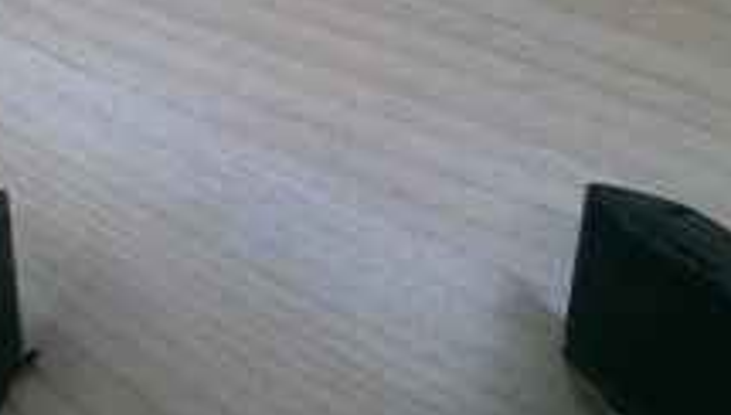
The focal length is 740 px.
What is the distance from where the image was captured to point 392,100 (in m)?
0.12

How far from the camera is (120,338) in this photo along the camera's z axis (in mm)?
99

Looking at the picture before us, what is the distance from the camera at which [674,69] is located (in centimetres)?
13.7

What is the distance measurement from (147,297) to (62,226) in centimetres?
1.8

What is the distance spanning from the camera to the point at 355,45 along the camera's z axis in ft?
0.42

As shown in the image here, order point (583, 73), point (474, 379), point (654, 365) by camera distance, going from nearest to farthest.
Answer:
point (654, 365) → point (474, 379) → point (583, 73)

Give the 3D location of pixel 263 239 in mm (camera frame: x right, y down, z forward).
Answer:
(-15, 5, 110)

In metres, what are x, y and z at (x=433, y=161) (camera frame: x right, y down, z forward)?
(0.010, -0.007, 0.121)

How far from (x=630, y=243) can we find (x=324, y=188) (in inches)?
1.82

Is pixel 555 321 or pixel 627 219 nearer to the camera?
pixel 627 219

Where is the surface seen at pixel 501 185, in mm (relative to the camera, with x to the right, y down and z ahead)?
(20, -4, 121)

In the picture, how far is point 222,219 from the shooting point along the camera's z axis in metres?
0.11

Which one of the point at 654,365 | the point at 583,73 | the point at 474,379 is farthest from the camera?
the point at 583,73

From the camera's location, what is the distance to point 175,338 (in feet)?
0.33

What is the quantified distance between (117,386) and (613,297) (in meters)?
0.06

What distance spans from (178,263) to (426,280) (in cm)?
3.6

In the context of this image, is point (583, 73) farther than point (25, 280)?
Yes

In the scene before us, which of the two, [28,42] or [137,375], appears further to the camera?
[28,42]

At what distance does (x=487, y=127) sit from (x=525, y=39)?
0.069ft

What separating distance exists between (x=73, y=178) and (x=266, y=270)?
34 mm

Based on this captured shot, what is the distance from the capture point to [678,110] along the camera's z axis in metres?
0.13

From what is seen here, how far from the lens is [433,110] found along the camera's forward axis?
125mm

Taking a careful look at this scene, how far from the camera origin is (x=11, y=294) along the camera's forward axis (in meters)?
0.08
